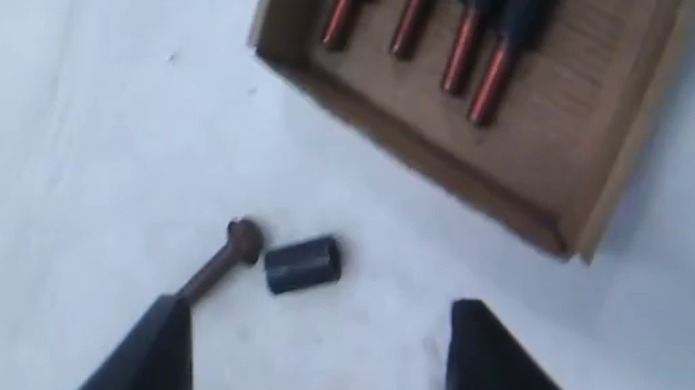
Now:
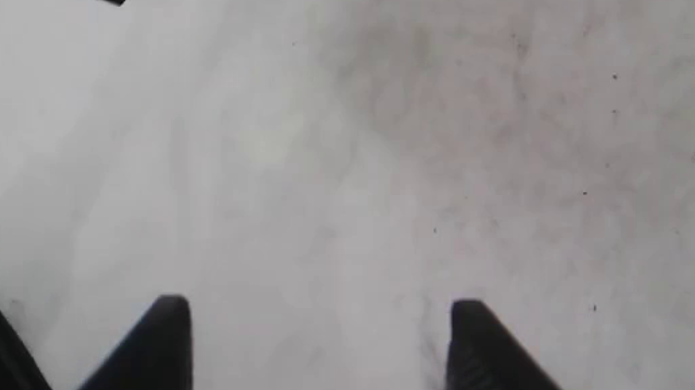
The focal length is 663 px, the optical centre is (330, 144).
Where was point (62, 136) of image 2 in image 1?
out of view
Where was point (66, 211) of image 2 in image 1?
out of view
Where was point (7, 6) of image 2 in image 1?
out of view
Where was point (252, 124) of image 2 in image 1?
out of view
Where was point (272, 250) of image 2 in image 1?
out of view
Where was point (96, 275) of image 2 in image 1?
out of view
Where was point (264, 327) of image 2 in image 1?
out of view
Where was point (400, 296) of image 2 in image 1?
out of view
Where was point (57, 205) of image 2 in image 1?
out of view
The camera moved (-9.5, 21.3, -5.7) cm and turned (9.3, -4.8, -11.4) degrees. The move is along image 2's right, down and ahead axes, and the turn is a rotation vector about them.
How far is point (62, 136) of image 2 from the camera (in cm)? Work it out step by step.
Match in image 1: out of view, so can't triangulate
Depth by eye ≈ 45.2 cm
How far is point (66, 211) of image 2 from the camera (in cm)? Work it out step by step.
Match in image 1: out of view, so can't triangulate
Depth by eye ≈ 43.7 cm
